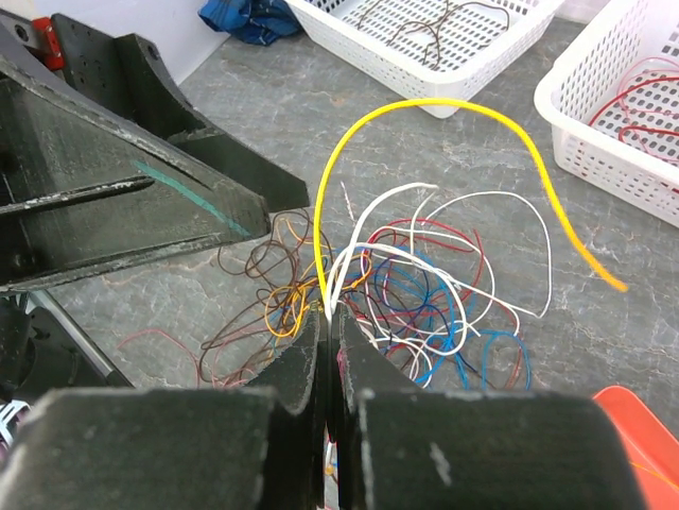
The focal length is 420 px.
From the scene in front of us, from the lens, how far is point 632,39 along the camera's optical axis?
1.485 ft

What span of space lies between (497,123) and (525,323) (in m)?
0.25

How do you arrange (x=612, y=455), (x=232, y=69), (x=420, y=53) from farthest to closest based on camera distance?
(x=232, y=69) → (x=420, y=53) → (x=612, y=455)

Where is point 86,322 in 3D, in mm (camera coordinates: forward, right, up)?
(501, -306, -81)

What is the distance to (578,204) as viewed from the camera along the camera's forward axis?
1.440ft

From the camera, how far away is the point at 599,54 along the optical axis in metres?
0.42

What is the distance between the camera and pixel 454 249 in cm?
44.5

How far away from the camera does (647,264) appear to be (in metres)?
0.40

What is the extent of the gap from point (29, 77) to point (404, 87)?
1.526 feet

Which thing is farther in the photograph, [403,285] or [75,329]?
[75,329]

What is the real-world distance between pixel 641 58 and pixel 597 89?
0.09 meters

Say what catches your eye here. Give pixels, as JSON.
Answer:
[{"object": "white cable", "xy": [466, 197]}, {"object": "yellow cable", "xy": [423, 102]}]

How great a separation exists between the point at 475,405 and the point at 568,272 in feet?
1.43

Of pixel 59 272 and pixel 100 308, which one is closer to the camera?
pixel 59 272

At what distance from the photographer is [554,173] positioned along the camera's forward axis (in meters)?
0.46

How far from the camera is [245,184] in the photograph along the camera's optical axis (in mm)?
211

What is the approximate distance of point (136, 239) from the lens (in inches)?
5.00

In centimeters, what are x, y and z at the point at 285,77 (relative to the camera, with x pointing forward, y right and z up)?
(61.8, -7.7, 26.7)
